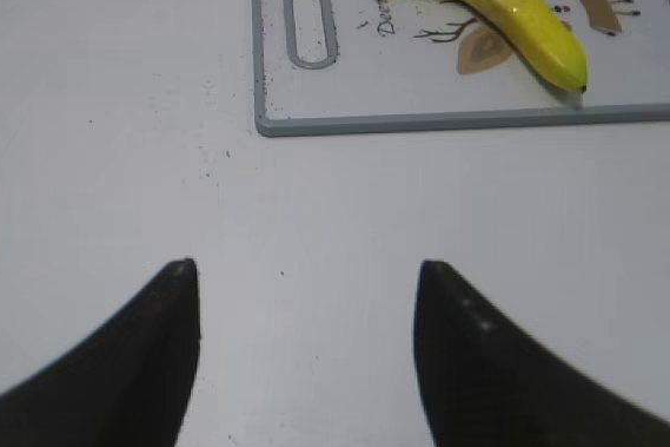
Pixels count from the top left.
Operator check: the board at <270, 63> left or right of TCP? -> left
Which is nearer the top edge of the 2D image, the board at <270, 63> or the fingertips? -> the board at <270, 63>
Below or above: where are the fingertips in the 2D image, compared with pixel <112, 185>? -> below
